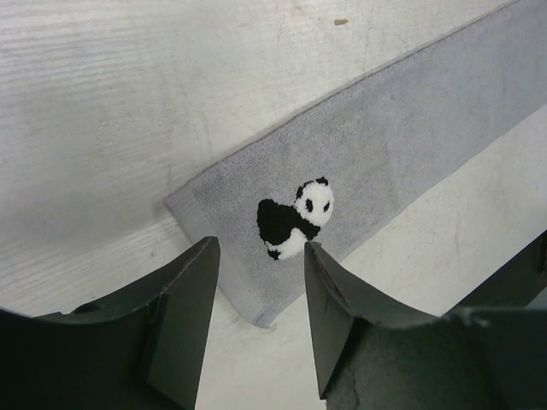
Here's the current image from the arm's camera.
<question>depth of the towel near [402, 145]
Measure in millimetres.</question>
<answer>293 millimetres, roughly.</answer>
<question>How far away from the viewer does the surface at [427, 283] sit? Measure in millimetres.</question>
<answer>378 millimetres from the camera.</answer>
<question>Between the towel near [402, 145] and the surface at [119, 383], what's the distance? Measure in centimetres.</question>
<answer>Close to 28.5 centimetres.</answer>
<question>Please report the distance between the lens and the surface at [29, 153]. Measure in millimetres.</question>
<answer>Maybe 156 millimetres.</answer>
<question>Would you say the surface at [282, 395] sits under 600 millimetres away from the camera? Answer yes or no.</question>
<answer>Yes.</answer>
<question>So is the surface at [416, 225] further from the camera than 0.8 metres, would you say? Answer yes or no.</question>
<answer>No.</answer>
